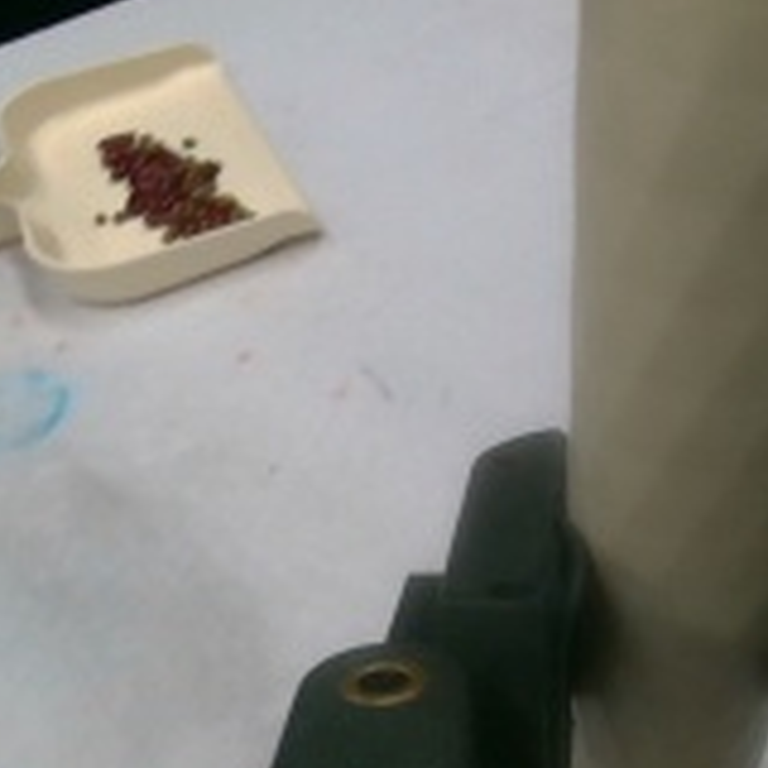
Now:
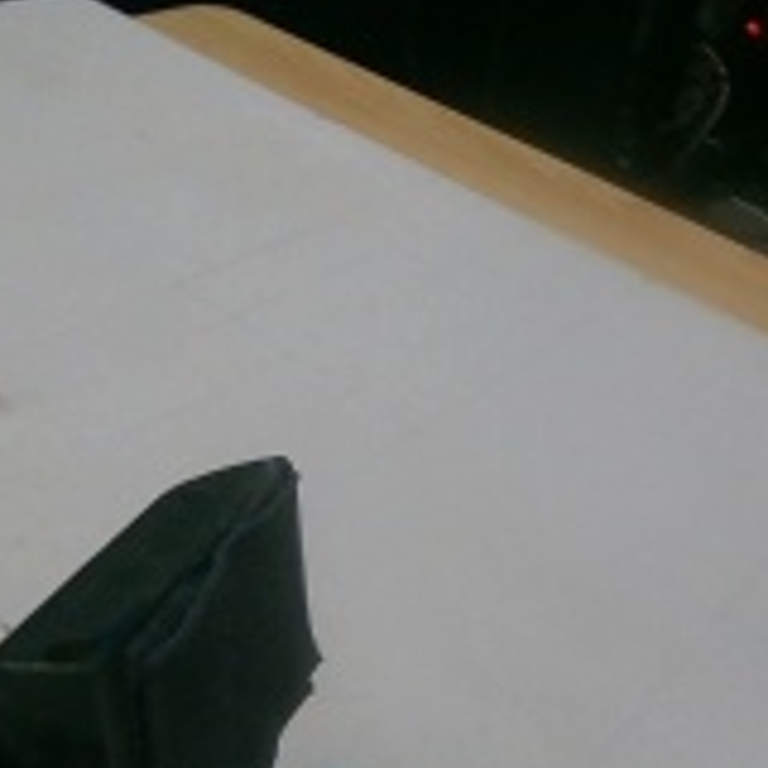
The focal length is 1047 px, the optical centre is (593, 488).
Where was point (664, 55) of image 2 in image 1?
out of view
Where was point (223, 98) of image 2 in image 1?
out of view
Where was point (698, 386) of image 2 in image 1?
out of view
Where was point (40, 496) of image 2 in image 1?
[388, 281]
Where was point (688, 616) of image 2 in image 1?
out of view
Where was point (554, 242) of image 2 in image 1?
out of view
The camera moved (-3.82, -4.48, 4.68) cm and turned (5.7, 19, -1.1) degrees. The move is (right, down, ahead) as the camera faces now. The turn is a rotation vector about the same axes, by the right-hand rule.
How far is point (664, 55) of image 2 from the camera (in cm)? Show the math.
Same point in image 1: out of view, so can't triangulate
Estimated depth: about 179.2 cm
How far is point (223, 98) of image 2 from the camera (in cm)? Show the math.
Same point in image 1: out of view, so can't triangulate
Estimated depth: about 51.8 cm
